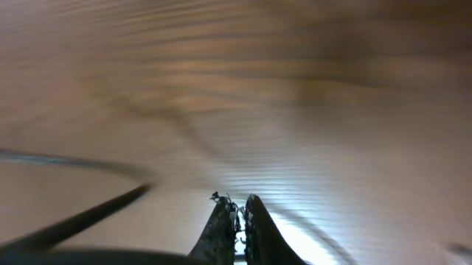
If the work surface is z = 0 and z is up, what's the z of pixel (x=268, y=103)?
About 0.0cm.
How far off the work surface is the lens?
About 18.4cm.
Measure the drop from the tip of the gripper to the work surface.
About 9.5cm.
